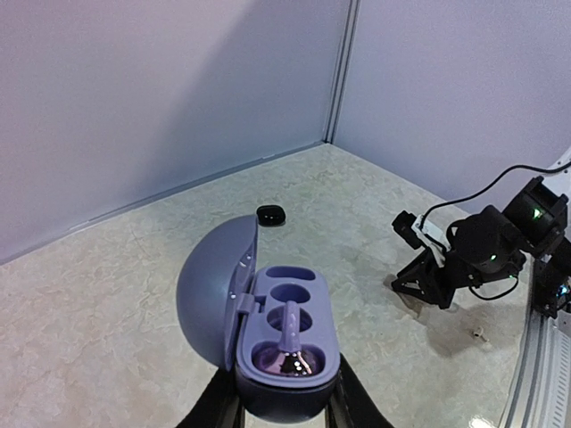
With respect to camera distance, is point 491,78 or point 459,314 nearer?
point 459,314

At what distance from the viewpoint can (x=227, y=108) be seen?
660mm

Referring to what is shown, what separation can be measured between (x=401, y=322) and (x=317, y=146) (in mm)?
652

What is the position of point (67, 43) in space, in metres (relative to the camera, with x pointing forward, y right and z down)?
(0.341, -0.337, -0.261)

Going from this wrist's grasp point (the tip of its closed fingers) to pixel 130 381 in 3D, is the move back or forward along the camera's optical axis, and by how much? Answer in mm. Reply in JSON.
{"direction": "forward", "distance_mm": 193}

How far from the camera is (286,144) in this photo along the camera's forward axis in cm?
88.1

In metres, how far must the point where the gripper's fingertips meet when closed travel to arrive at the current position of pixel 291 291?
0.027

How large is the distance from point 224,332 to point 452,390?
40.7 cm

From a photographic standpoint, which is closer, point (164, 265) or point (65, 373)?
point (65, 373)

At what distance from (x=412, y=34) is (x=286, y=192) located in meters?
0.579

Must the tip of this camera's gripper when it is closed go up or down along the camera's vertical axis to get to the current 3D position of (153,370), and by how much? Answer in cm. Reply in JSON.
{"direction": "down", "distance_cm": 13.8}

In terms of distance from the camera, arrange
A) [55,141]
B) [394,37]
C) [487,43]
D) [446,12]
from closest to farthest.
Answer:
1. [55,141]
2. [487,43]
3. [446,12]
4. [394,37]

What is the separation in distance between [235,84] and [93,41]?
1.095 feet

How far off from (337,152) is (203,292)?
0.885 m

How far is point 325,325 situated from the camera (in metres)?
0.084

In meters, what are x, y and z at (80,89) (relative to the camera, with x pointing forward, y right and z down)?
(0.398, -0.334, -0.199)

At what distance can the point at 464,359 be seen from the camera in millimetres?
355

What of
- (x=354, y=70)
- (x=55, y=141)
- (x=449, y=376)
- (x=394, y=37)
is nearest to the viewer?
(x=449, y=376)

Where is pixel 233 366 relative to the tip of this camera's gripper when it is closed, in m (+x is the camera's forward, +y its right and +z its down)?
(-0.020, -0.014, -0.011)

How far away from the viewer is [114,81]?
0.437m

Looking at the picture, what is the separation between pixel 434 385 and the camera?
0.322m

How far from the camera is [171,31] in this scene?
1.527ft

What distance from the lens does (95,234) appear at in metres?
0.475

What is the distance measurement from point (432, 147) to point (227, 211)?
607mm

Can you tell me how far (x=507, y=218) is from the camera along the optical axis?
0.279m

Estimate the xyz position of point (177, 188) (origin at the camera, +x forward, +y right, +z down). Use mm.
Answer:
(643, -234, -48)

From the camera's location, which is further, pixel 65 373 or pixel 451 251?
pixel 451 251
